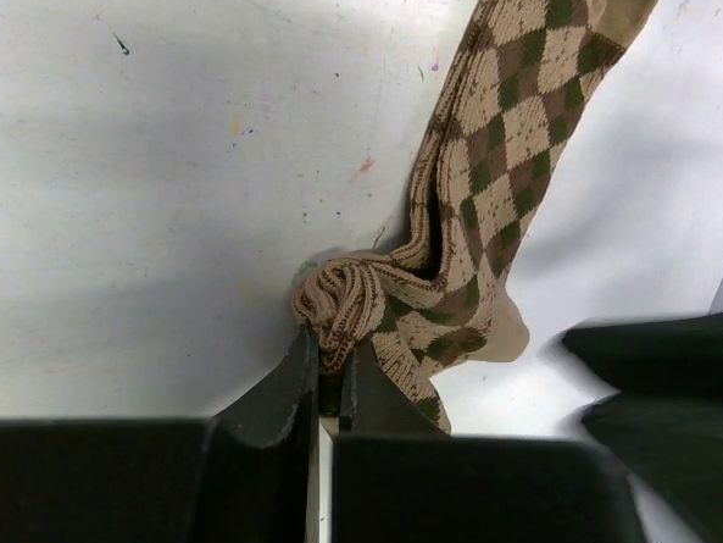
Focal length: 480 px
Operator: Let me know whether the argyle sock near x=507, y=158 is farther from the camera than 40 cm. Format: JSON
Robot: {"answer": false}
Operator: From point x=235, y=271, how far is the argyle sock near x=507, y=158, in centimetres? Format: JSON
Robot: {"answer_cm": 11.6}
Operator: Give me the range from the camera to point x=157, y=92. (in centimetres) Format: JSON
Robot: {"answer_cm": 11.4}
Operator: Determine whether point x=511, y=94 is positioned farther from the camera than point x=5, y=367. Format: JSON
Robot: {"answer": true}
